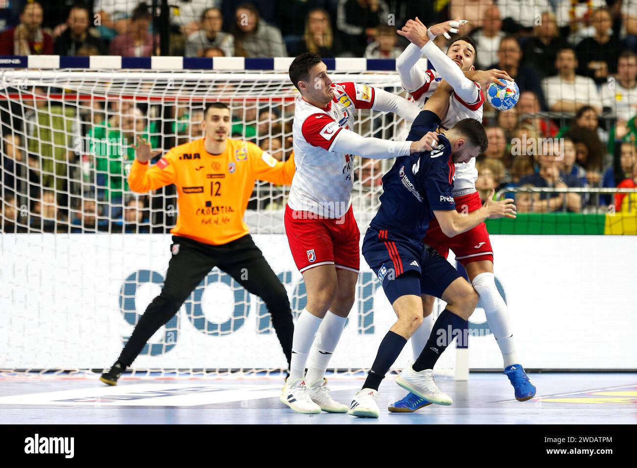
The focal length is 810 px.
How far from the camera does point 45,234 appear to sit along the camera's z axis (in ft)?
25.2

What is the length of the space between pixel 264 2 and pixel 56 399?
6934 millimetres

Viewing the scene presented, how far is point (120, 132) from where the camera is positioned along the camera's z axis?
26.9 ft

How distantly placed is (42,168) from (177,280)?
101 inches

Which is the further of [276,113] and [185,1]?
[185,1]

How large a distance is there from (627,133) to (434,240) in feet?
18.0

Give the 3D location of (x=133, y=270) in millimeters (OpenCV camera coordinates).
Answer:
(-1755, 350, 7703)

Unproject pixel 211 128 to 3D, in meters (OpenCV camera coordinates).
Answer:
(-0.89, -0.88, 6.77)

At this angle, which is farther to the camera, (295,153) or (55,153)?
(55,153)

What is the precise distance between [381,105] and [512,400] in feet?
7.17

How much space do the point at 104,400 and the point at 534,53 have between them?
7.56 meters

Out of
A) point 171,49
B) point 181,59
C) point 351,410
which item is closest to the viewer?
point 351,410

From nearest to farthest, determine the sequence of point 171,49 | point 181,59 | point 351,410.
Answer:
1. point 351,410
2. point 181,59
3. point 171,49

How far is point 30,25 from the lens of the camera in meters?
10.0

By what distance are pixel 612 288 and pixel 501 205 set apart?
3.48 m

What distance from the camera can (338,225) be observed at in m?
5.20

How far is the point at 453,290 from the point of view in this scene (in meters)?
4.98

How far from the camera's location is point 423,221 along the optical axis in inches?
196

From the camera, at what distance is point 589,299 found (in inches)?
303

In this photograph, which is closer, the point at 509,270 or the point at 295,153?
the point at 295,153

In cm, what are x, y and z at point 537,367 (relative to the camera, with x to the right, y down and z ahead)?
(206, 126, 768)

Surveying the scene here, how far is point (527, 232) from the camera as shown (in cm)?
780

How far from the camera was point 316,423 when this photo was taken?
4418mm
